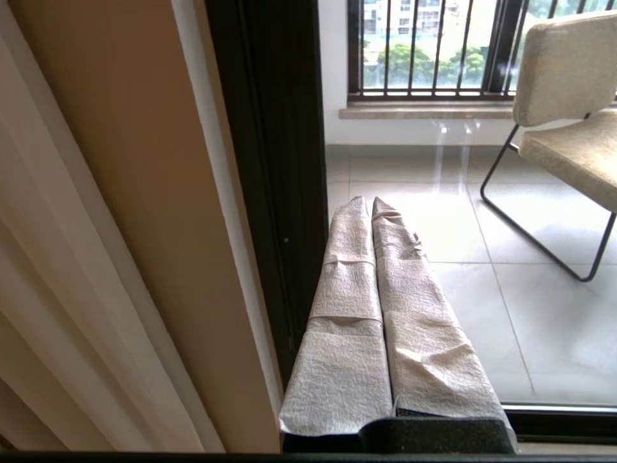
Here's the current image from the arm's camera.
distance point column 94, row 305 and point column 238, row 205
I need it in cm. Roughly is fine. Leave out the unit.
Answer:
23
distance point column 531, row 420 and point column 91, row 266
I need it in cm. Roughly is fine. Leave out the unit.
Answer:
113
distance point column 590, row 436 and point column 148, row 141
I need it in cm. Roughly is fine. Leave out the unit.
Answer:
132
the depth at point column 91, row 266? I need it in cm. Roughly is fine. Leave out the unit.
Answer:
55
What's farther from the viewpoint: point column 531, row 420 or point column 218, row 235?
Answer:
point column 531, row 420
which is nearer, point column 238, row 205 or point column 148, row 141
Answer:
point column 148, row 141
From where the camera is, is point column 94, row 305 the more distant one compared to point column 590, row 436?
Answer:
no
